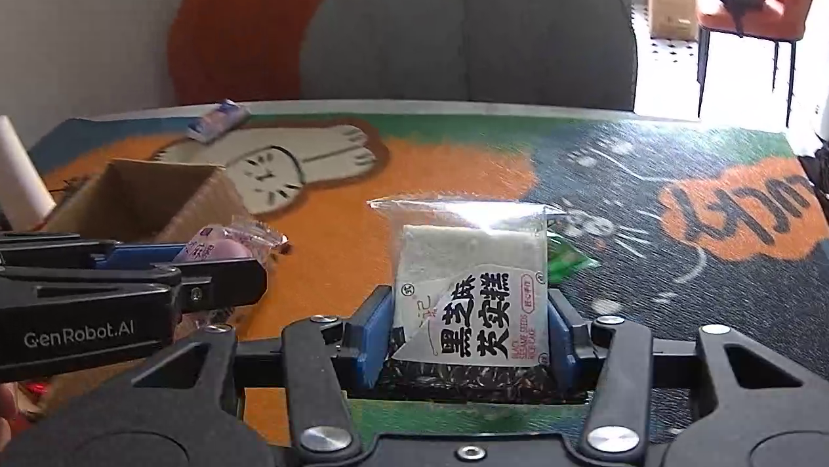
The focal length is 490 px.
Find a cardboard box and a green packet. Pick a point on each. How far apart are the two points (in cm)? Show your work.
Cardboard box: at (134, 201), depth ~ 33.5 cm
Green packet: at (567, 258), depth ~ 29.6 cm
Difference in the image plane ~ 33.9 cm
Depth difference = 33.5 - 29.6 = 3.9 cm
Straight-line distance = sqrt(difference in the image plane**2 + depth difference**2) = sqrt(33.9**2 + 3.9**2) = 34.1 cm
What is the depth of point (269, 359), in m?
0.084
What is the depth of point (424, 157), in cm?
44.2
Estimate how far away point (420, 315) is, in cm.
12.2
